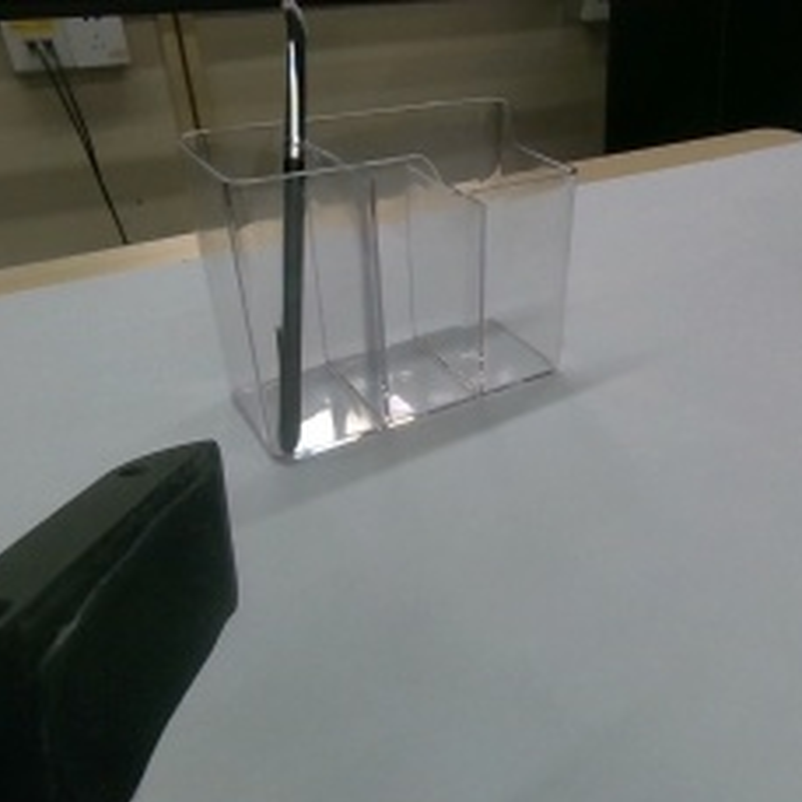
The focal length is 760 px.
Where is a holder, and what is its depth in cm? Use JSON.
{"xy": [436, 201], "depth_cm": 24.9}
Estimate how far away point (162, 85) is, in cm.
132.9
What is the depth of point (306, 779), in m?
0.18
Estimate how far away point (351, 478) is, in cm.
26.6
